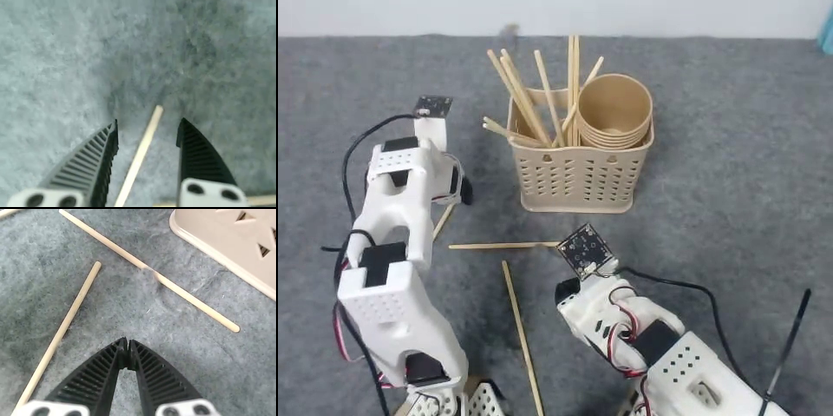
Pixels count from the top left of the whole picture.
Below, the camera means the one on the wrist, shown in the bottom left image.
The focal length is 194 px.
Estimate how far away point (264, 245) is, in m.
0.13
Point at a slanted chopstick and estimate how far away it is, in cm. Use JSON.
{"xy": [60, 334], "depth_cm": 15.6}
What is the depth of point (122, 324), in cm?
15.9
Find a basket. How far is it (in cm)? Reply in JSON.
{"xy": [215, 241], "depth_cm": 15.9}
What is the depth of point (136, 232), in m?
0.18
